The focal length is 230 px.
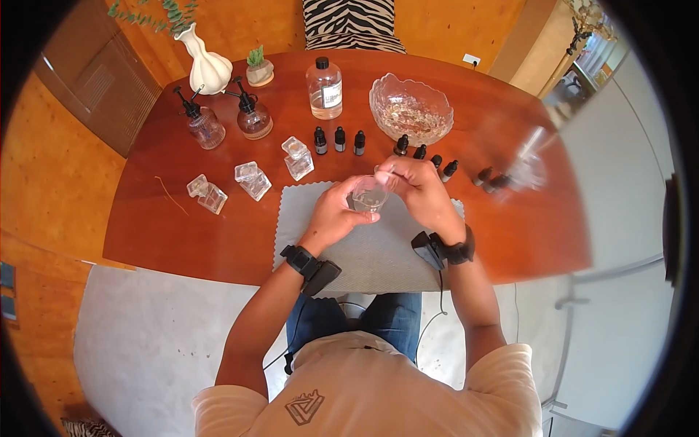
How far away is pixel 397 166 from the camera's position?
279 millimetres

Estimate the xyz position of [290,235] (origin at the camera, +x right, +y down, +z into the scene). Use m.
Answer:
(-0.089, 0.011, 0.419)

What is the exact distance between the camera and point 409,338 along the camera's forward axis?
0.56 metres

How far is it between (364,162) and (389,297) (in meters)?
0.45

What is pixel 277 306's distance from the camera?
33.6 cm

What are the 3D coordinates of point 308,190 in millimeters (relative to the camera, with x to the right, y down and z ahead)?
(-58, -78, 444)

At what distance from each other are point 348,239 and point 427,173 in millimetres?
203

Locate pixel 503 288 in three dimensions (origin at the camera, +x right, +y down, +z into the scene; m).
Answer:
(1.036, 0.366, 1.086)

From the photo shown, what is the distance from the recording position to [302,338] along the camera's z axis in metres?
0.55

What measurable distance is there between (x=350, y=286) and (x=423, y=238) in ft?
0.52

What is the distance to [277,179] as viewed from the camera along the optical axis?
1.484 feet

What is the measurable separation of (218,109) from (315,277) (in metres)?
0.64

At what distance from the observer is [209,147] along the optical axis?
473 millimetres

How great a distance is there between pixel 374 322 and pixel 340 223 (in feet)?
1.35

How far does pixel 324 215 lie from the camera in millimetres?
362

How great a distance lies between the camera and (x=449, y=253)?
11.49 inches

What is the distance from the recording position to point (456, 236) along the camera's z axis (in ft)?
0.90
